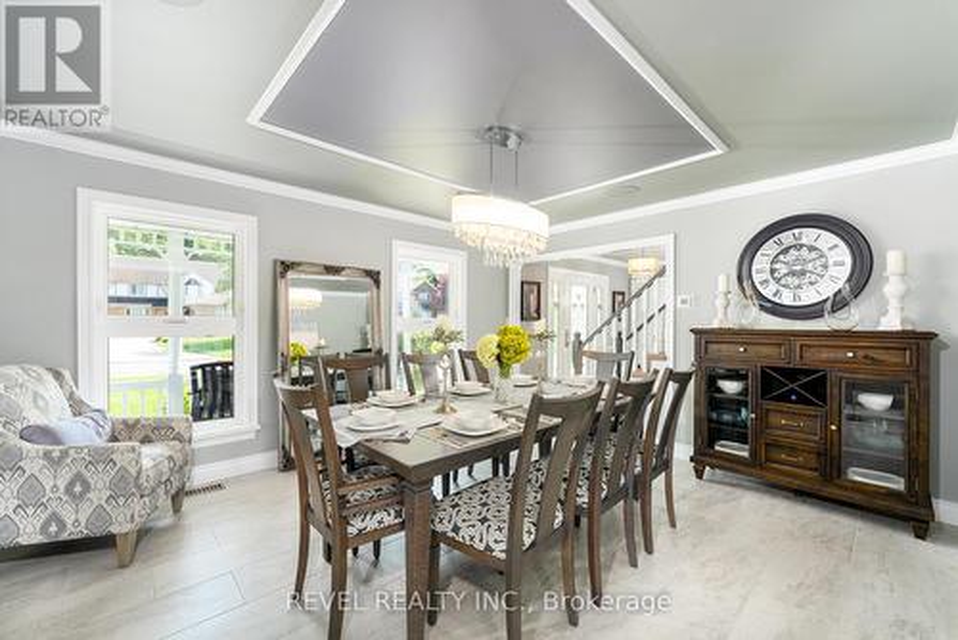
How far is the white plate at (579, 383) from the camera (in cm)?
312.5
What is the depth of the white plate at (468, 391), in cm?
287.7
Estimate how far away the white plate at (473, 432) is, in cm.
187.2
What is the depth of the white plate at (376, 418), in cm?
195.9
